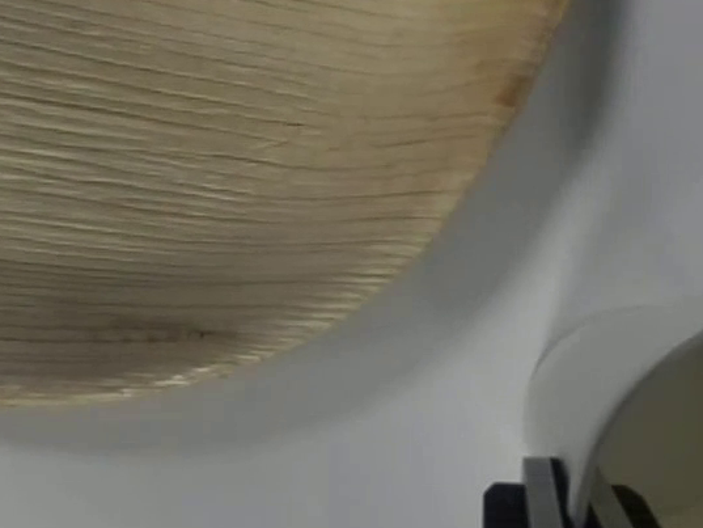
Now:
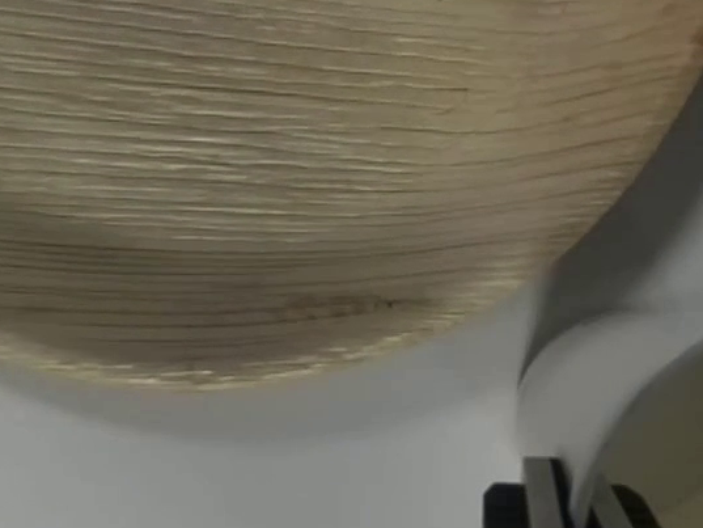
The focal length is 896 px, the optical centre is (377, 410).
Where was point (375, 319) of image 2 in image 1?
[187, 347]
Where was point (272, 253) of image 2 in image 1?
[103, 271]
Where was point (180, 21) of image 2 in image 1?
[18, 32]
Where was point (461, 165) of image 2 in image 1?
[291, 199]
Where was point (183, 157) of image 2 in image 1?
[18, 168]
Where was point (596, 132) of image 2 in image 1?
[410, 181]
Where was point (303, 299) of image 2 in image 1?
[123, 320]
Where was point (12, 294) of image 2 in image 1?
out of view
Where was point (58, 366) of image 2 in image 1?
out of view
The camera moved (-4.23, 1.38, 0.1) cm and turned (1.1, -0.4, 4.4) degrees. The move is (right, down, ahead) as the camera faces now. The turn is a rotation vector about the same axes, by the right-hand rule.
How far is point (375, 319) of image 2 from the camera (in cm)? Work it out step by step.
Same point in image 1: (187, 347)
Lens distortion: small
With the camera's turn undone = (187, 347) rotated by (-1.1, 0.4, -4.4) degrees = (190, 379)
Parallax in x = 190 - 375 = -185 px
Pixels from centre = 190 - 377 = -187 px
Depth = (focal length * move right - pixels from centre * move ahead) / parallax = (896 * (-4.23) - (-187) * 0.1) / (-185) = (-3790.08 - (-18.7)) / (-185) = -3771.38 / (-185) = 20.4 cm
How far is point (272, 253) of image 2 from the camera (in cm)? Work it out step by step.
Same point in image 1: (103, 271)
Lens distortion: small
With the camera's turn undone = (103, 271) rotated by (-1.1, 0.4, -4.4) degrees = (101, 310)
Parallax in x = 101 - 272 = -171 px
Pixels from centre = 101 - 377 = -276 px
Depth = (focal length * move right - pixels from centre * move ahead) / parallax = (896 * (-4.23) - (-276) * 0.1) / (-171) = (-3790.08 - (-27.6)) / (-171) = -3762.48 / (-171) = 22.0 cm
